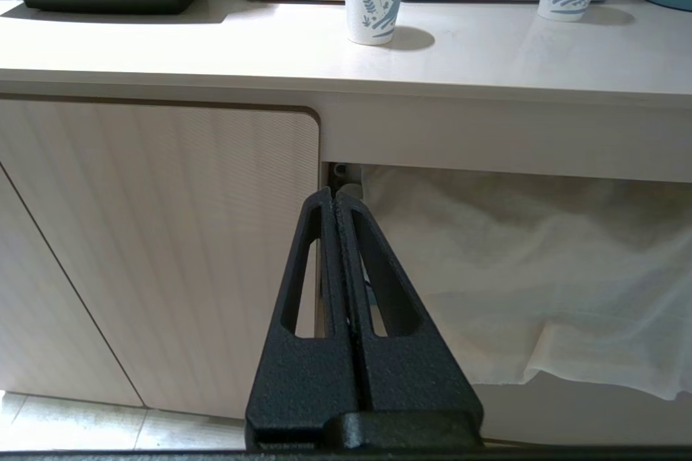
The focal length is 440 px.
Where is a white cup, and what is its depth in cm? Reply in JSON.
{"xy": [377, 1], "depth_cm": 45.4}
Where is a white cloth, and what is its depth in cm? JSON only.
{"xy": [566, 267], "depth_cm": 71.2}
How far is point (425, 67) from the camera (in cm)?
44.9
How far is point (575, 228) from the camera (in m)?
0.691
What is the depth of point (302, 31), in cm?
52.4
